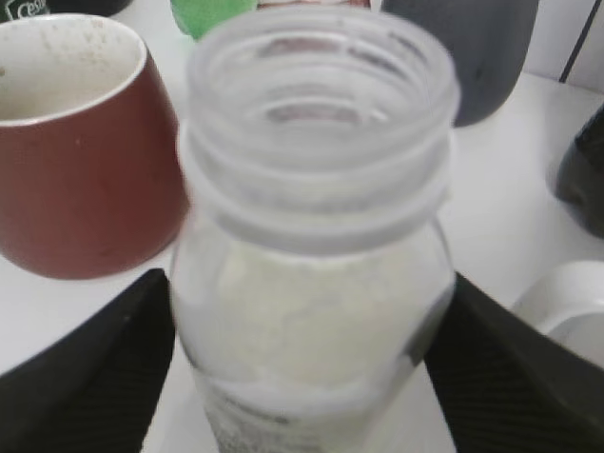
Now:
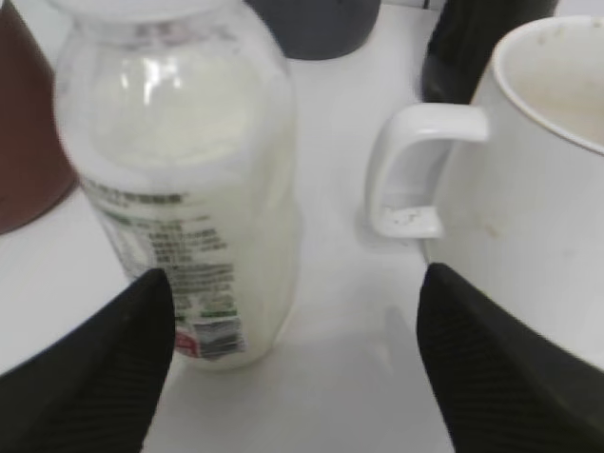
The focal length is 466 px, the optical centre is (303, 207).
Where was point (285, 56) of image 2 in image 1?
hidden
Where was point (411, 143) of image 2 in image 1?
[585, 312]
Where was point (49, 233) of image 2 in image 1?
hidden
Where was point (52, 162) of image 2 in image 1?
[163, 216]
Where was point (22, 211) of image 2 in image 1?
[125, 261]
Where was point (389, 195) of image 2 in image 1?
hidden
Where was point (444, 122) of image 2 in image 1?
out of view
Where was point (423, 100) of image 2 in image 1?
[555, 195]
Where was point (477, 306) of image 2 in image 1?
on the gripper
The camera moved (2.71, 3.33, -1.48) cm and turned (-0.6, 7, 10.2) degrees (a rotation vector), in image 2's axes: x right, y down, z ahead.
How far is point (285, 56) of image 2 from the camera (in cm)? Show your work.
Match in image 1: hidden, so can't triangulate
Depth by eye ≈ 30.3 cm
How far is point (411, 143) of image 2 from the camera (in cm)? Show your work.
Match in image 1: (585, 312)
Lens distortion: small
Without the rotation = (585, 312) rotated by (0.6, -7, -10.2) degrees = (524, 257)
Shift in y = 257 - 143 = 114 px
Pixels from centre = 257 - 207 = 50 px
Depth = (focal length × move down - pixels from centre × move ahead) / shift = (466 × 3.33 - 50 × (-1.48)) / 114 = (1551.78 - (-74)) / 114 = 1625.78 / 114 = 14.3 cm
